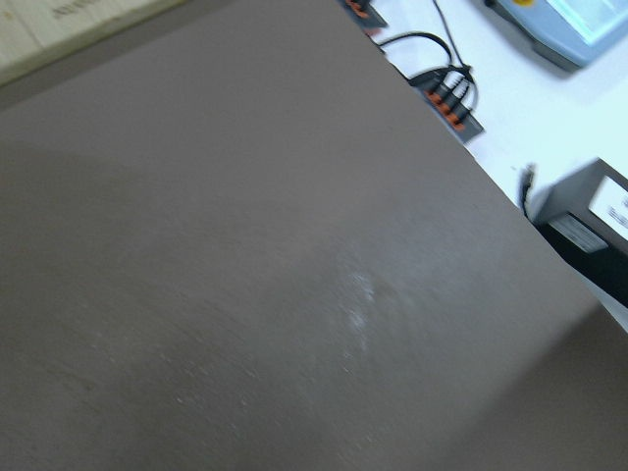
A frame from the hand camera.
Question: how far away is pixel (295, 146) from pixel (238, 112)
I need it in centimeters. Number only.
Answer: 5.4

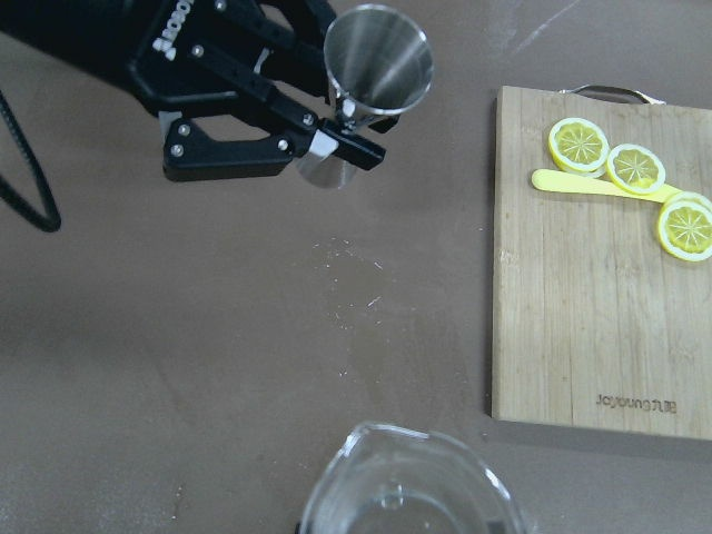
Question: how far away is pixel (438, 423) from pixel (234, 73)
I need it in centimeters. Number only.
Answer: 32.6

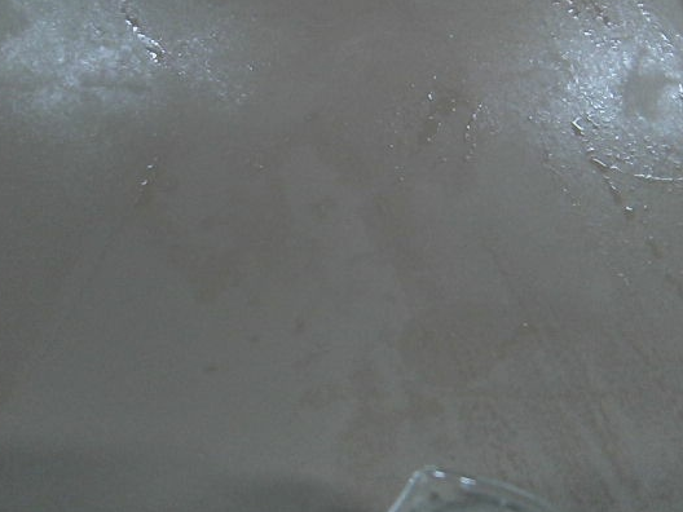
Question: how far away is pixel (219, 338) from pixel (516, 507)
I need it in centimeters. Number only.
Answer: 10.6

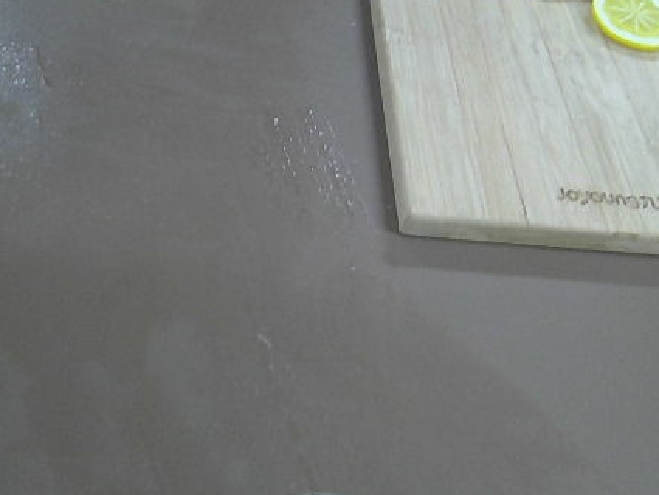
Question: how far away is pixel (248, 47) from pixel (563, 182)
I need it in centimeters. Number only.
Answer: 20.3

